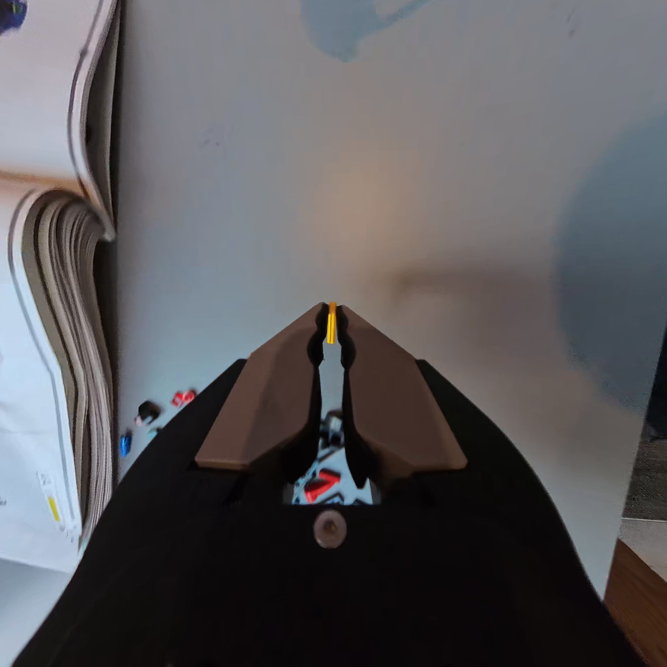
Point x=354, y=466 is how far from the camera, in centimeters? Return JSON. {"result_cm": 7.6}
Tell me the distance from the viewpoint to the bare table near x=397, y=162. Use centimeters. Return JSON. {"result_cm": 16.4}
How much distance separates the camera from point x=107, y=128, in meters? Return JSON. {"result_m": 0.165}
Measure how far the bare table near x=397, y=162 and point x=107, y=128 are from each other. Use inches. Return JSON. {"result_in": 6.8}
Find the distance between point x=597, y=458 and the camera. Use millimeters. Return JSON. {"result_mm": 182}
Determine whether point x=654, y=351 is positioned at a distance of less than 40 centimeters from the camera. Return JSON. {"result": true}
